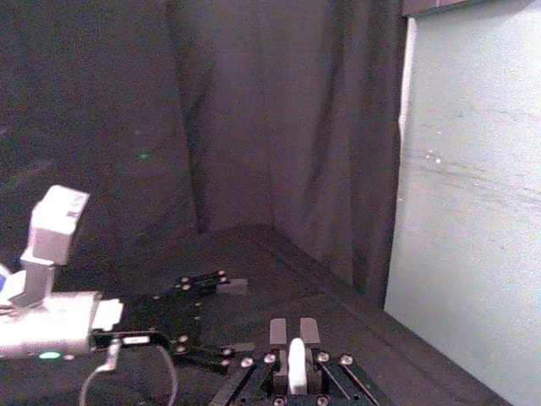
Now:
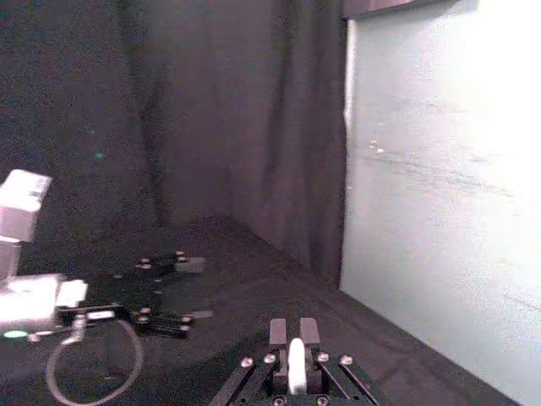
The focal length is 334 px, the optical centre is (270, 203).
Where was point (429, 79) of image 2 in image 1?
[502, 83]
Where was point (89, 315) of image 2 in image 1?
[124, 340]
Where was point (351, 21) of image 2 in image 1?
[411, 19]
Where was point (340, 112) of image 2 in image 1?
[394, 119]
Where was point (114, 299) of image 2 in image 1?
[151, 322]
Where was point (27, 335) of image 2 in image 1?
[62, 356]
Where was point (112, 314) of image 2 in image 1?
[148, 339]
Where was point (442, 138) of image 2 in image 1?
[514, 150]
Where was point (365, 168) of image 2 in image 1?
[419, 180]
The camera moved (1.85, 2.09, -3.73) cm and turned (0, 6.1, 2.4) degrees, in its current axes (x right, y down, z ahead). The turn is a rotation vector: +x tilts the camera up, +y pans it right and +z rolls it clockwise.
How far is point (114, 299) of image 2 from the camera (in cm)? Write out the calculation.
Match in image 1: (151, 322)
Lens distortion: small
Without the rotation = (151, 322) rotated by (0, -6.1, -2.4) degrees = (115, 333)
Parallax in y = 333 - 299 = 34 px
Pixels from centre = 333 - 203 = 130 px
Depth = (focal length * move down - pixels from centre * move ahead) / parallax = (334 * 2.09 - 130 * (-3.73)) / 34 = (698.06 - (-484.9)) / 34 = 1182.96 / 34 = 34.8 cm
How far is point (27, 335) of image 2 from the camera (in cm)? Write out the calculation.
Match in image 1: (62, 356)
Lens distortion: small
Without the rotation = (62, 356) rotated by (0, -6.1, -2.4) degrees = (16, 378)
Parallax in y = 378 - 335 = 43 px
Pixels from centre = 378 - 203 = 175 px
Depth = (focal length * move down - pixels from centre * move ahead) / parallax = (334 * 2.09 - 175 * (-3.73)) / 43 = (698.06 - (-652.75)) / 43 = 1350.81 / 43 = 31.4 cm
